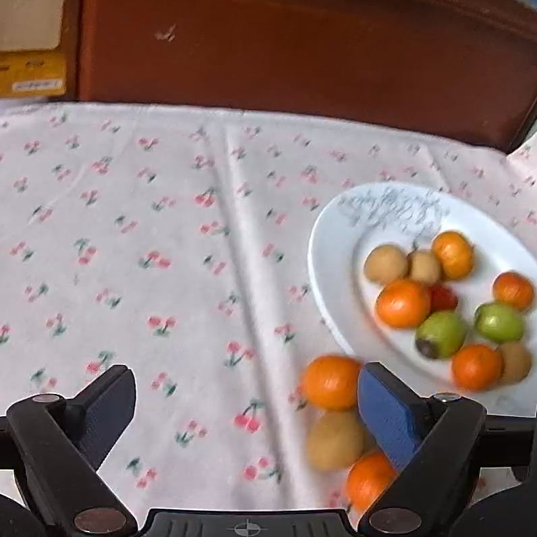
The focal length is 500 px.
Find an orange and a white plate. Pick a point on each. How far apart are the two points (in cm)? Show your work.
Orange: pixel (403, 305), depth ≈ 27.1 cm
White plate: pixel (366, 216), depth ≈ 34.3 cm
Offset across the image ≈ 5.4 cm
Depth offset = 34.3 - 27.1 = 7.2 cm
Distance = sqrt(offset across the image^2 + depth offset^2) = sqrt(5.4^2 + 7.2^2) = 9.0 cm
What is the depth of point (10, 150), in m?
0.325
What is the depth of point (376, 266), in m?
0.294
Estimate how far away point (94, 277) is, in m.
0.273
